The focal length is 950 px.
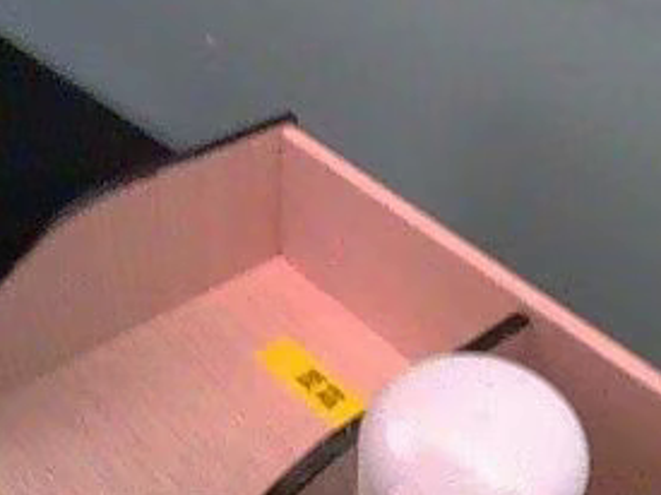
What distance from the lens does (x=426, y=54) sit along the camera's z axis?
384 mm

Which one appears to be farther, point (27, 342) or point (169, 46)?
point (169, 46)

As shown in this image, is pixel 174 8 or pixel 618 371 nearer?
pixel 618 371

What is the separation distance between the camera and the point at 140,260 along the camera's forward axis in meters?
0.298

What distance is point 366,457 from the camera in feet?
0.473

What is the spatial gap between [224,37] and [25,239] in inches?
5.57

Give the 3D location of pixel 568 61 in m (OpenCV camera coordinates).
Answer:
(0.086, -0.067, 0.336)

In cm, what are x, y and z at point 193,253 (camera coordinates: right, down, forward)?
(-4.4, 0.2, 31.2)

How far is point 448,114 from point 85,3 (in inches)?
10.70

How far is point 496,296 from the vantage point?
257 millimetres

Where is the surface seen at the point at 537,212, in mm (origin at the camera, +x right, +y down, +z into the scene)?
(84, -14, 379)

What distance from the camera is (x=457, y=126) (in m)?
0.389

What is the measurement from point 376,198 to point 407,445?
5.94 inches

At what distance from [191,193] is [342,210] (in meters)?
0.047

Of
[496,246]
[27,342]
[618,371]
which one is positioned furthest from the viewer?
[496,246]

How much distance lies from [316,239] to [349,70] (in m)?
0.130

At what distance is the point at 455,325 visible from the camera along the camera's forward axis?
0.908 feet

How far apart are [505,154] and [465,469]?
25.6 cm

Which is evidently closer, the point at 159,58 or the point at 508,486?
the point at 508,486

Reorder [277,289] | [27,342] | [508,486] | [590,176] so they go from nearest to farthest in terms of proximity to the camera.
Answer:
[508,486] → [27,342] → [277,289] → [590,176]

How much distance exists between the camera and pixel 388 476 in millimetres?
139

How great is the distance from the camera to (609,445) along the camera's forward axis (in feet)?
0.801

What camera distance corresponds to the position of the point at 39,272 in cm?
27.4
